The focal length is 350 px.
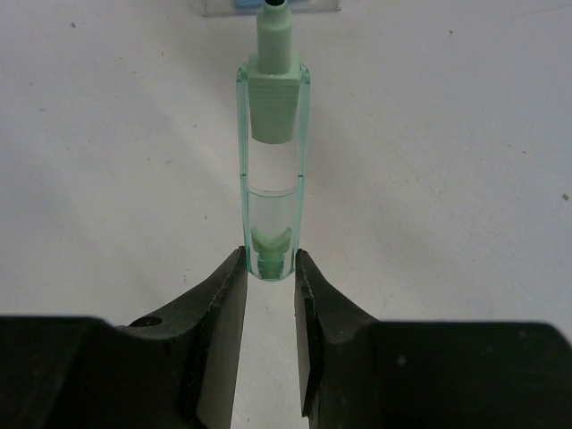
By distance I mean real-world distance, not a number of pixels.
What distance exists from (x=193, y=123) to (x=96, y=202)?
116 millimetres

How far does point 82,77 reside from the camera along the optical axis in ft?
1.166

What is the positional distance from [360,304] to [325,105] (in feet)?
0.641

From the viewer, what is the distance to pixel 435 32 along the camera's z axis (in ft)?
1.237

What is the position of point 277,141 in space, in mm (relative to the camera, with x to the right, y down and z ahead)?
(-3, -30, 133)

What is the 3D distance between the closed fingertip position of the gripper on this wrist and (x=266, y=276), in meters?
0.010

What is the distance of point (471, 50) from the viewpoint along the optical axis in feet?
1.217

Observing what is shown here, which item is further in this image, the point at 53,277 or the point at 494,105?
the point at 494,105

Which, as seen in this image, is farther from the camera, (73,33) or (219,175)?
(73,33)

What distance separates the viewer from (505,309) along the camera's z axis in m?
0.297

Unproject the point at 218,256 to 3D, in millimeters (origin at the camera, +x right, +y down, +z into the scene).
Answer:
(-59, 32, 306)

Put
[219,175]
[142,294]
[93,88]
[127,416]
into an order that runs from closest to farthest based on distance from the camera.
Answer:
[127,416] → [142,294] → [219,175] → [93,88]

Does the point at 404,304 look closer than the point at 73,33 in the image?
Yes

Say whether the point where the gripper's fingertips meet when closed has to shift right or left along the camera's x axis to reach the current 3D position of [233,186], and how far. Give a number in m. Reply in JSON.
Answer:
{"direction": "left", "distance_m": 0.042}

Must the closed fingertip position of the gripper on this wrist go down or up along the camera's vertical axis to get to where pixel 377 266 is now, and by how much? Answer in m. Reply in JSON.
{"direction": "down", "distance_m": 0.024}

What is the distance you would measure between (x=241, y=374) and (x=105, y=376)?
26.5cm

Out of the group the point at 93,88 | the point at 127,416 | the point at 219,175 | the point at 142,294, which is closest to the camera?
the point at 127,416

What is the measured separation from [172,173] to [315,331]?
0.287 m

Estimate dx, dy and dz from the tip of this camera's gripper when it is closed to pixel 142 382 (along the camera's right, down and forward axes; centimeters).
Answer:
(-1.3, 0.6, -10.2)

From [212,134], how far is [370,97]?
163 mm

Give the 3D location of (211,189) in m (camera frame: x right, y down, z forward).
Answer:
(-0.069, -0.028, 0.323)

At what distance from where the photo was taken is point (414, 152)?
0.337m

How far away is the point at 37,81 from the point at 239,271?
14.50 inches

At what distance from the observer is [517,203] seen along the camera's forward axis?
324 mm

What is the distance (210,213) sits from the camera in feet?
1.040

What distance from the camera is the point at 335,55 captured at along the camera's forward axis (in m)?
0.367

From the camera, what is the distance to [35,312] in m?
0.290
